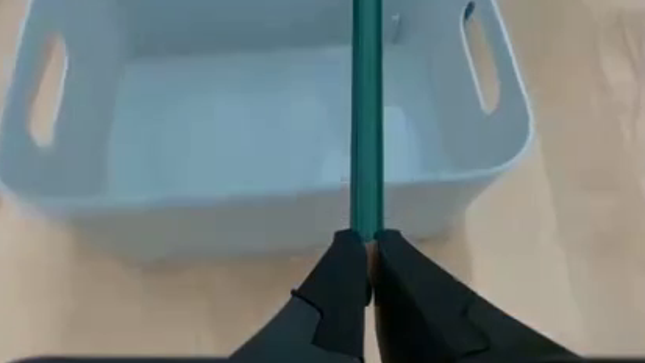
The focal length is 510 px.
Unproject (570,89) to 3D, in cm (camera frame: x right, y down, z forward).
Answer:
(14.1, -5.2, 28.5)

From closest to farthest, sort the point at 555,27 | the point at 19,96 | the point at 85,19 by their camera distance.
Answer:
the point at 19,96, the point at 85,19, the point at 555,27

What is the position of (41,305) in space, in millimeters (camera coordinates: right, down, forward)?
(-127, 56, 228)

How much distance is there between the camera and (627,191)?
0.844ft

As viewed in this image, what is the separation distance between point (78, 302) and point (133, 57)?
13.7 centimetres

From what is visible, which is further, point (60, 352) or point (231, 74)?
point (231, 74)

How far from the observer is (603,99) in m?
0.283

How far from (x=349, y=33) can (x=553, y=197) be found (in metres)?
0.140

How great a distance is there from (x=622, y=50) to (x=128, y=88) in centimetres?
28.9

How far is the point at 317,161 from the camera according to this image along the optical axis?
10.26 inches

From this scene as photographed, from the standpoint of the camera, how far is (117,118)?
0.887 ft

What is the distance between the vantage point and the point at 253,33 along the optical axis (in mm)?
280

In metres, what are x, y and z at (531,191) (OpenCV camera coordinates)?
(0.106, 0.005, 0.257)

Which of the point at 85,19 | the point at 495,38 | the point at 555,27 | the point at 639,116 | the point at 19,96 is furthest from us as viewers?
the point at 555,27

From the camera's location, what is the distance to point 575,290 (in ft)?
0.769

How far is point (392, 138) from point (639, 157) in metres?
0.131

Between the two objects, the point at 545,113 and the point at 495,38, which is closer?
the point at 495,38

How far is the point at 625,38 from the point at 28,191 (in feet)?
1.075

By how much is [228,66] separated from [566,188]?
193 mm

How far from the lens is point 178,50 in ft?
0.942

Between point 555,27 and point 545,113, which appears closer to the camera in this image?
point 545,113

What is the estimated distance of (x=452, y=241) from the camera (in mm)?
244

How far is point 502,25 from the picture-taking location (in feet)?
0.670
